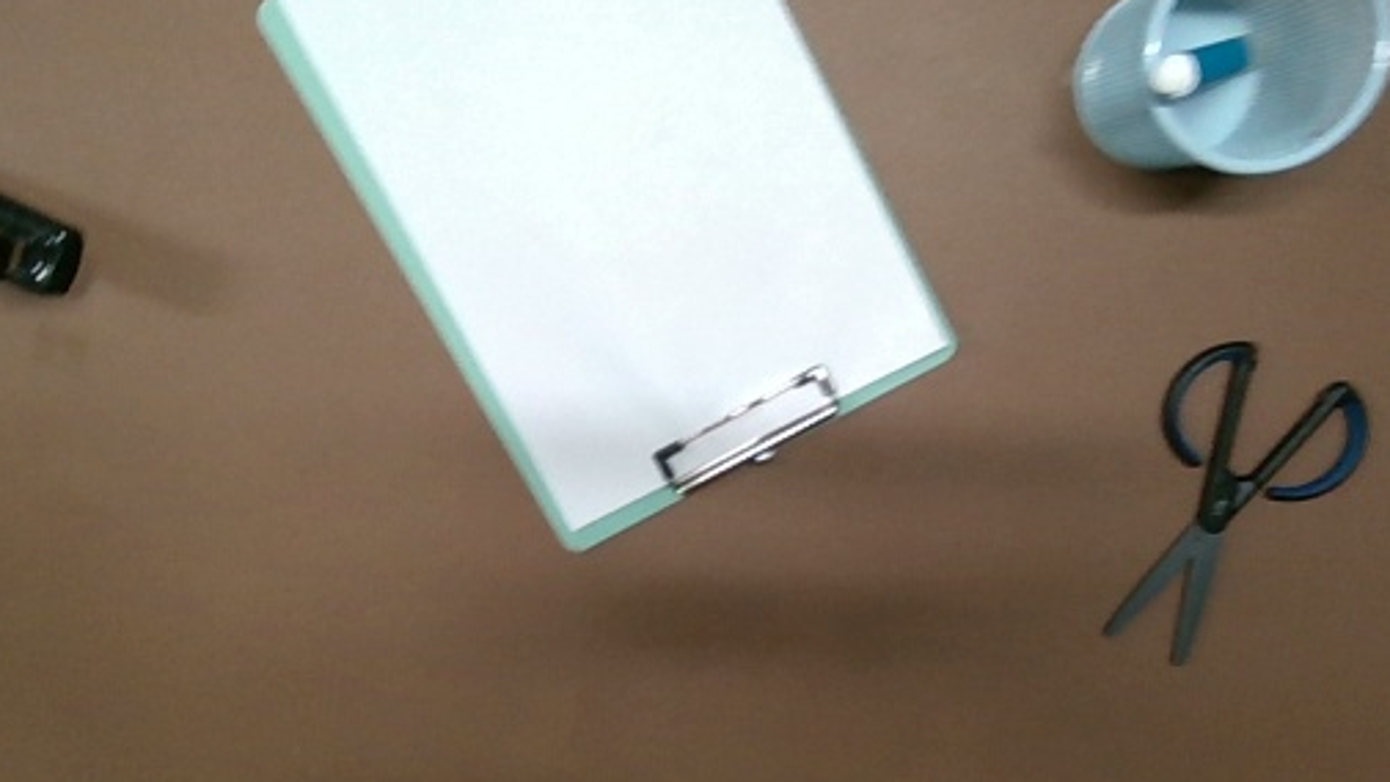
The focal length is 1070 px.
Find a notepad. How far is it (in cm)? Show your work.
Position in the image: (560, 86)
Endpoints: (405, 269), (810, 53)
Size in pixels = √((810 − 405)² + (269 − 53)²) = 459 px
Actual size ≈ 22.2 cm
Depth = focal length × actual size ÷ size in pixels = 1070 × 22.2 ÷ 459 = 51.8 cm
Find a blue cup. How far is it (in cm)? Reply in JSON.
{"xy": [1245, 61], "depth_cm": 46.5}
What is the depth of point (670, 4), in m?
0.50
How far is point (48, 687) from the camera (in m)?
0.60
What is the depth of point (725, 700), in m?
0.57
